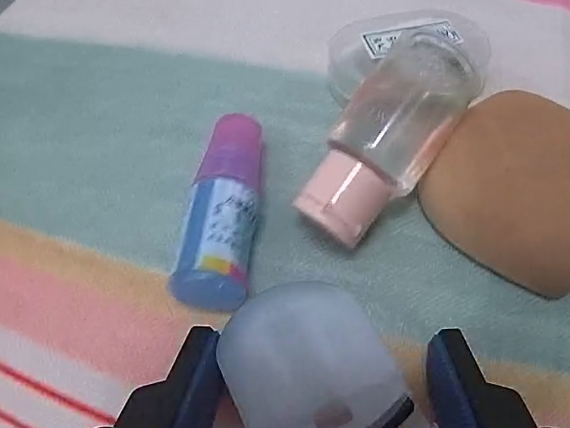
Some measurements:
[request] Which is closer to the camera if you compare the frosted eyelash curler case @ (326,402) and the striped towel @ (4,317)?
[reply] frosted eyelash curler case
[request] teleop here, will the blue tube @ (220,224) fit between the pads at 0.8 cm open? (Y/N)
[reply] N
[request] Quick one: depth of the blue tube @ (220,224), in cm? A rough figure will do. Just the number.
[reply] 13
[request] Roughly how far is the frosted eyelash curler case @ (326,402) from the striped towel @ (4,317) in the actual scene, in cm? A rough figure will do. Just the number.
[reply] 10
